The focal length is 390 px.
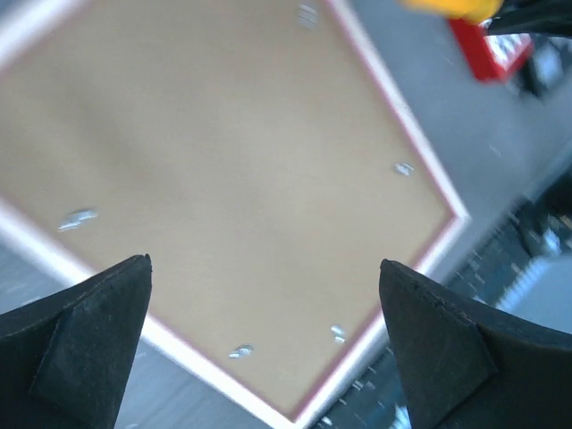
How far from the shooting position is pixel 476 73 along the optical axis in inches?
18.42

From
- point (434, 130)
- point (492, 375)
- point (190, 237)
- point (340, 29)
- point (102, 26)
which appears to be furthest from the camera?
point (434, 130)

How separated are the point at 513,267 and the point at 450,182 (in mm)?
200

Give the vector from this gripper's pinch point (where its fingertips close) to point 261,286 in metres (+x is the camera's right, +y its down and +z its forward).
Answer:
(-0.016, 0.052, 0.231)

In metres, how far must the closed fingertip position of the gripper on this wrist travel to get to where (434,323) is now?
0.069

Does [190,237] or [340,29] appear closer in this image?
[190,237]

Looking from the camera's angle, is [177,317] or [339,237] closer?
[177,317]

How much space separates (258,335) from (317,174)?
0.173 m

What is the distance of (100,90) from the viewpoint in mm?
280

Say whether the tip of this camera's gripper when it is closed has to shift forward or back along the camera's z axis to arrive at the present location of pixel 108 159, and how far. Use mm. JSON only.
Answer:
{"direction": "forward", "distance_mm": 143}

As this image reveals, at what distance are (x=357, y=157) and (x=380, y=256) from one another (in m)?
0.122

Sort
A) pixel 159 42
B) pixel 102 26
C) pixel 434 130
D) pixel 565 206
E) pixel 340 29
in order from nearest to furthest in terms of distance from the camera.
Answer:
pixel 102 26 < pixel 159 42 < pixel 340 29 < pixel 434 130 < pixel 565 206

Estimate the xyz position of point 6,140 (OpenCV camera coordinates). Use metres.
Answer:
(-0.194, -0.051, 0.258)

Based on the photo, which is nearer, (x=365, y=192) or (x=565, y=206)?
(x=365, y=192)

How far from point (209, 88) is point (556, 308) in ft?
2.218

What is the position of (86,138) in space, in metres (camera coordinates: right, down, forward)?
(-0.149, -0.057, 0.281)

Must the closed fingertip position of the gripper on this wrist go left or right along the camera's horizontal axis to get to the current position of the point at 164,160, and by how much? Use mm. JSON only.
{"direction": "left", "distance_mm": 90}

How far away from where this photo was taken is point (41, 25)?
0.839 feet

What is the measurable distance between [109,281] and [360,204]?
1.105 feet

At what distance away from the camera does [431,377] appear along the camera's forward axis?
0.332ft

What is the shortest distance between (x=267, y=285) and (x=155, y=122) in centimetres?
18.5

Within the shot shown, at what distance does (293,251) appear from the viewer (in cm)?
38.8

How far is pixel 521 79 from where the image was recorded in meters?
0.516

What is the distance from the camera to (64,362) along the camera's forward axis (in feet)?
0.277

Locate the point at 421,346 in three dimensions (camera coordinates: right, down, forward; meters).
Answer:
(0.037, 0.037, 0.108)

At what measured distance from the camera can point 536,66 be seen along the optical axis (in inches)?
19.52

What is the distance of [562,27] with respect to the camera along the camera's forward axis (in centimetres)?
25.1
